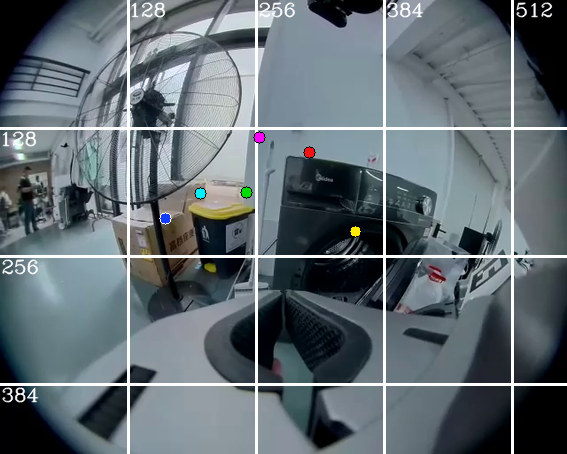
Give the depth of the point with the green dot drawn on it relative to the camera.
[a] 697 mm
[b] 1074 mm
[b] 1074 mm
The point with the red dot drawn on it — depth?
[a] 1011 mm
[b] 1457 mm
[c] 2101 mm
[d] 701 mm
[a] 1011 mm
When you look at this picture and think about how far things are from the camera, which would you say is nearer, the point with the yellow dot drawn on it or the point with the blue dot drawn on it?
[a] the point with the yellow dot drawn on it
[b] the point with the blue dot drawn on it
[a] the point with the yellow dot drawn on it
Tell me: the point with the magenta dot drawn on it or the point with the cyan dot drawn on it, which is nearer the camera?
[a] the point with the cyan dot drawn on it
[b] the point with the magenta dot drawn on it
[b] the point with the magenta dot drawn on it
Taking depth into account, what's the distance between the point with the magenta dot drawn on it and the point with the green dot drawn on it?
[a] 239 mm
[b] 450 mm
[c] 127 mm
[b] 450 mm
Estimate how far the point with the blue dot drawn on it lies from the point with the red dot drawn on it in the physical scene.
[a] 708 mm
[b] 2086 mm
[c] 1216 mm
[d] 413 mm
[c] 1216 mm
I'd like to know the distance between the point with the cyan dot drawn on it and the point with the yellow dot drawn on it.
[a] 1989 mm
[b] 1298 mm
[b] 1298 mm
